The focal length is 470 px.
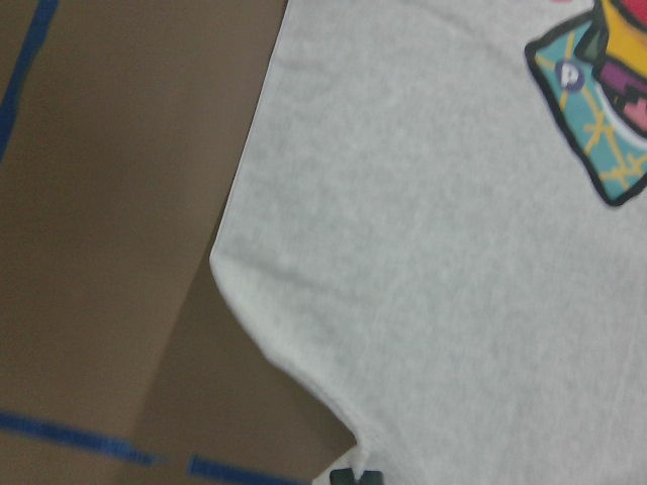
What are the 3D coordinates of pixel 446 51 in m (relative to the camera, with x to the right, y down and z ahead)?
(0.086, -0.136, 0.329)

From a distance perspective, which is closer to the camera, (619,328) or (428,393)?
(428,393)

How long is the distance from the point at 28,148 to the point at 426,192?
247 millimetres

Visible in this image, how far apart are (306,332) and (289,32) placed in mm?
194

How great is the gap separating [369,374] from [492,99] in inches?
8.30

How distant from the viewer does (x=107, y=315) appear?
0.279m

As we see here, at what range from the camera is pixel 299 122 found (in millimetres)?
305

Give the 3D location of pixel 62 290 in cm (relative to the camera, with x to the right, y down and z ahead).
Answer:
(-15.2, 2.6, 27.3)

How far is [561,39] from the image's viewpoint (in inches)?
13.74

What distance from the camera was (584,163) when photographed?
34.9cm

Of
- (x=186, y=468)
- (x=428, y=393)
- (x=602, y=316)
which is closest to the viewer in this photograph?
(x=186, y=468)

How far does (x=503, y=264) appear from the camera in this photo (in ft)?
1.092

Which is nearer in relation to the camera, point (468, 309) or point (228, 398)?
point (228, 398)

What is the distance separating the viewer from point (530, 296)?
0.336 meters

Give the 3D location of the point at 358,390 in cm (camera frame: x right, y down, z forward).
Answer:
(2.2, 9.4, 30.5)

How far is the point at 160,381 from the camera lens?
0.930ft

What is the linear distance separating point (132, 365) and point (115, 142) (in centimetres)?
13.3

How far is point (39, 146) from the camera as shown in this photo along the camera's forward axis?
10.67 inches

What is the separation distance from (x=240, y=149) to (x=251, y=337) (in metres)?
0.119

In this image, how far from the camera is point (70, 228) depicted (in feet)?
0.898

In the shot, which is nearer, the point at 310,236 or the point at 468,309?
the point at 310,236

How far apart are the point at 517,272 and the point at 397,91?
152 millimetres

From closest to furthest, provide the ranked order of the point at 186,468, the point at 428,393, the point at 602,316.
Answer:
the point at 186,468 < the point at 428,393 < the point at 602,316
